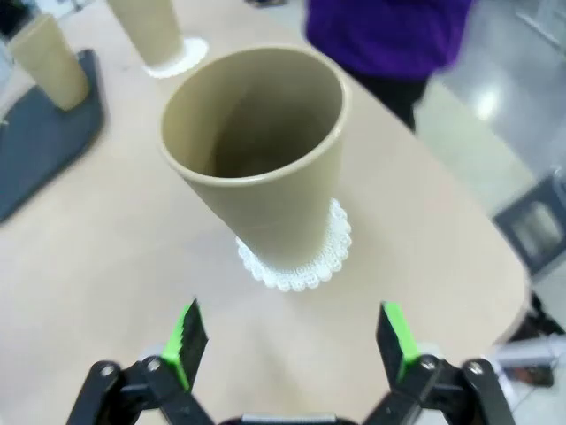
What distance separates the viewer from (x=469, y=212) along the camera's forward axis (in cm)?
25.7

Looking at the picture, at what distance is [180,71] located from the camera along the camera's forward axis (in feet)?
1.315

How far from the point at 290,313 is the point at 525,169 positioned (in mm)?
1580

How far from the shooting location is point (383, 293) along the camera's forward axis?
0.788 ft

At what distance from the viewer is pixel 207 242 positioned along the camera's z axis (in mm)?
279

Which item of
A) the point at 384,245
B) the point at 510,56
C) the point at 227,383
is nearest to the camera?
the point at 227,383

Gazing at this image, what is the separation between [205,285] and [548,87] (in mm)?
2388

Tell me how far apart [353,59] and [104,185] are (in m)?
0.515

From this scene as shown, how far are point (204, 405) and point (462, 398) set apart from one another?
8.22 inches

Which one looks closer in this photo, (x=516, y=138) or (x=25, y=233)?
(x=25, y=233)

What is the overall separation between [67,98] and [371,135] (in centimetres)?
45.1

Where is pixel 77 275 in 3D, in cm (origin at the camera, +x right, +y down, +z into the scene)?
(-22.0, 5.8, 28.3)

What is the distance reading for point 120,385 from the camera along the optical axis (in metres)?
0.084

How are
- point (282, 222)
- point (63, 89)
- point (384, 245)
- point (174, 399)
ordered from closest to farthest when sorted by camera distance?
1. point (174, 399)
2. point (282, 222)
3. point (384, 245)
4. point (63, 89)

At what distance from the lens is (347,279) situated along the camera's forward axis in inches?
9.81

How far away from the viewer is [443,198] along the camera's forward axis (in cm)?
26.6

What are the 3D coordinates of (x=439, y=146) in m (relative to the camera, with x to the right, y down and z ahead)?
(0.715, -0.347, 1.367)

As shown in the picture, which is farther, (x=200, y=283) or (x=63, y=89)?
(x=63, y=89)

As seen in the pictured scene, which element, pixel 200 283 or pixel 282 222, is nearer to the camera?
pixel 282 222

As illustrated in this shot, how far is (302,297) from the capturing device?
249 mm

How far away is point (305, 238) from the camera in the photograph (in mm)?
190

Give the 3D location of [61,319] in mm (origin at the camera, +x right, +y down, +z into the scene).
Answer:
(-236, 103, 265)

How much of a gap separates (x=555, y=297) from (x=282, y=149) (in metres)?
1.393
